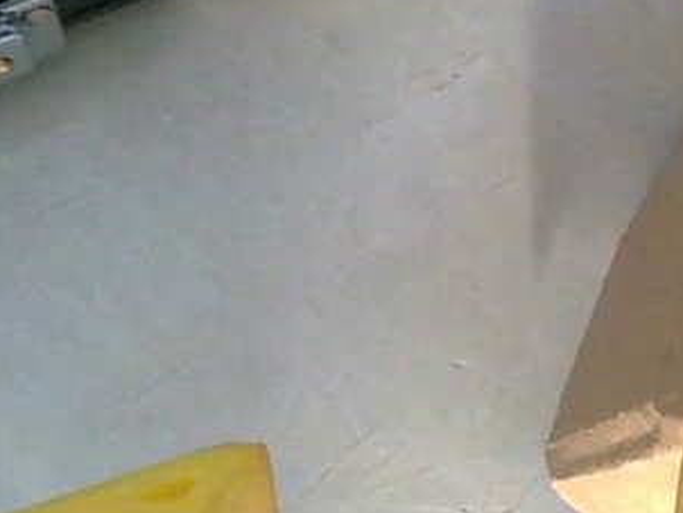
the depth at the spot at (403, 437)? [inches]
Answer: Somewhere near 7.6 inches.
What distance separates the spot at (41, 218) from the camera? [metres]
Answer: That's 0.189 metres.
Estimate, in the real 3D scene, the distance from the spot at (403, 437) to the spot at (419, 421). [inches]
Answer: About 0.2 inches.
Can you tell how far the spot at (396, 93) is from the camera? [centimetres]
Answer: That's 20.5 centimetres.
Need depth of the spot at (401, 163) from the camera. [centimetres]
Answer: It's 20.2 centimetres away.
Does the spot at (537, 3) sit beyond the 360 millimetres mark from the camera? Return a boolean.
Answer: false
